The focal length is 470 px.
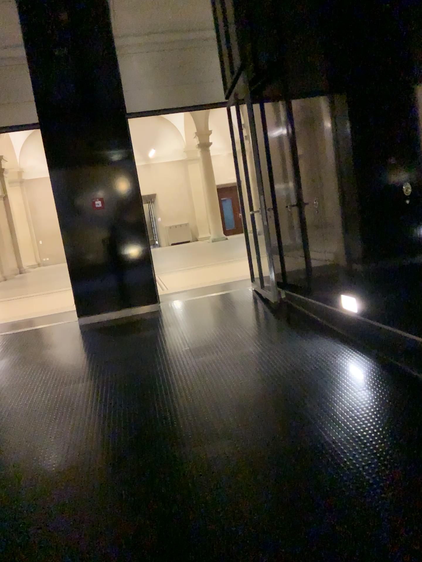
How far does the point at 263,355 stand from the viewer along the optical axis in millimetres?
3809

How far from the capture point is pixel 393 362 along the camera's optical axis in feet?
11.4

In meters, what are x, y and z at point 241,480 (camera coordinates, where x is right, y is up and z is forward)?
(0.16, -1.01, 2.30)

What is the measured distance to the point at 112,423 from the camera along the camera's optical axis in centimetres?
311

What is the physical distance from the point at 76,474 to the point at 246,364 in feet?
5.10

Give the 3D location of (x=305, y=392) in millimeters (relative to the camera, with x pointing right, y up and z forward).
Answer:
(636, -788, 3115)

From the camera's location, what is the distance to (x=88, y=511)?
2.25 meters

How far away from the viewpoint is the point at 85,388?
3.68 metres

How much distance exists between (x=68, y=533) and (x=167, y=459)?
0.64 meters

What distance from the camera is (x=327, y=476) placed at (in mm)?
2236

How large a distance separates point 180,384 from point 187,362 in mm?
381

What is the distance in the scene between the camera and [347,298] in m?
3.97

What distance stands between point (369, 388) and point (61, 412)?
2136 millimetres

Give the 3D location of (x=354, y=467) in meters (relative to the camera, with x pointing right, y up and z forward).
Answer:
(0.70, -0.94, 2.27)

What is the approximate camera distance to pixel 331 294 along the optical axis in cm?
407

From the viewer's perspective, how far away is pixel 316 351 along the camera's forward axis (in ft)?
12.4
